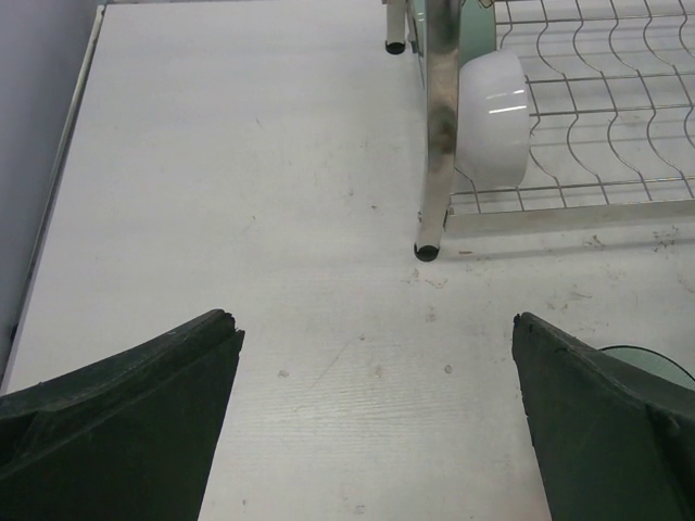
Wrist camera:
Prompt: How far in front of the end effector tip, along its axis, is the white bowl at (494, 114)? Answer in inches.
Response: 8.7 in

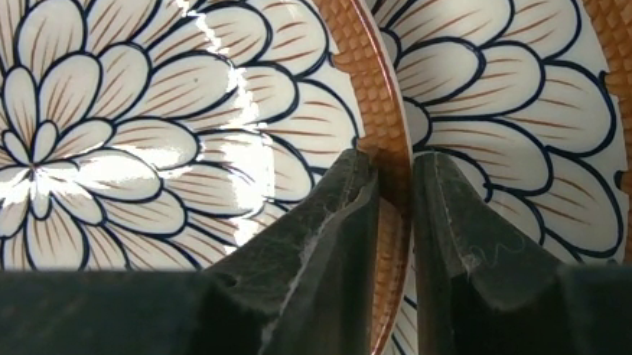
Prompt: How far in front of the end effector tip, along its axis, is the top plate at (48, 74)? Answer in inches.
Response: 1.1 in

